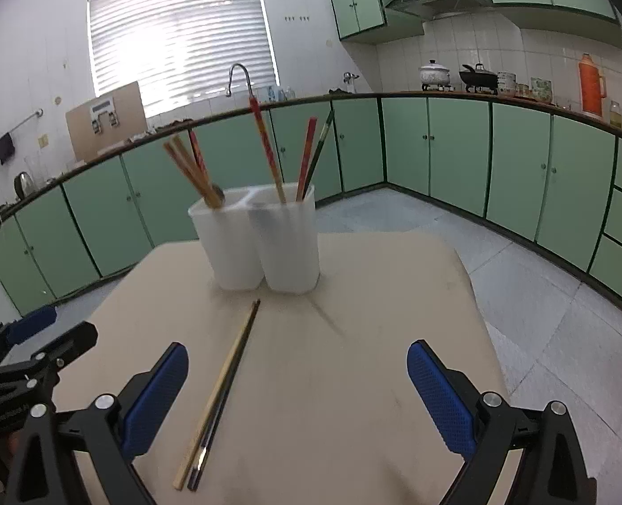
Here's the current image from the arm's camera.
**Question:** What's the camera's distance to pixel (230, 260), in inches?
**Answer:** Close to 13.0 inches.

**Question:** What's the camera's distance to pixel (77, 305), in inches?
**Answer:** Close to 49.3 inches.

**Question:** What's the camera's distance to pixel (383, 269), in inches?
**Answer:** Close to 14.1 inches.

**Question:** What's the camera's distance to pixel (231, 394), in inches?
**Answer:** Close to 8.6 inches.

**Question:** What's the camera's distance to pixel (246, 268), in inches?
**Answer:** Close to 13.4 inches.

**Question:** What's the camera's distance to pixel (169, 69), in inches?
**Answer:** Close to 59.3 inches.

